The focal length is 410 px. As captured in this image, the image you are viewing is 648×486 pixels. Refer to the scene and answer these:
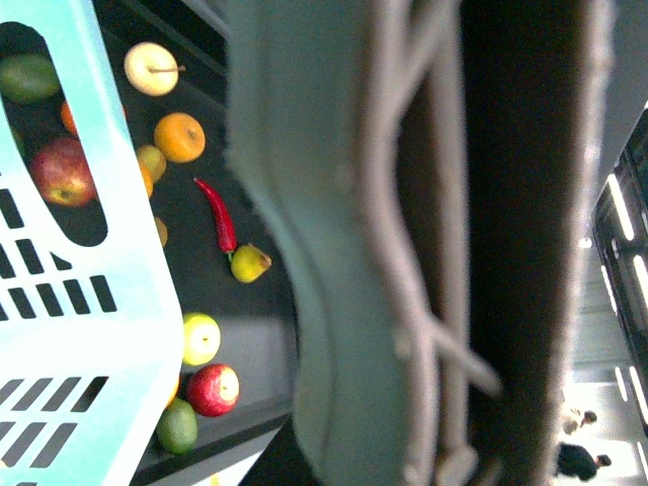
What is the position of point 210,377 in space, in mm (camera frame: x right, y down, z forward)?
(-178, 204, 632)

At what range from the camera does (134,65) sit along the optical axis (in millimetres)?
644

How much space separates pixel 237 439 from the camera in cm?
67.6

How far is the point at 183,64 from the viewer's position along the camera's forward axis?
2.485ft

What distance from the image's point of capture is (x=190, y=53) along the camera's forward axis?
2.427ft

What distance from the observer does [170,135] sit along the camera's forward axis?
671mm

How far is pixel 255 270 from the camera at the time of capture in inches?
31.20

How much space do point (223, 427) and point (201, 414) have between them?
8.1 centimetres

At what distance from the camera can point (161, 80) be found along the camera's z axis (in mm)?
664

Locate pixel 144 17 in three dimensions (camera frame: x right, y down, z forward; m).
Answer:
(-0.291, -0.372, 0.649)

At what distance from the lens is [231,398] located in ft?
2.09

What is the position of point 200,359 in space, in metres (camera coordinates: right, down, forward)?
(-0.192, 0.177, 0.633)

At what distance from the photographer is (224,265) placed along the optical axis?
79.9 cm
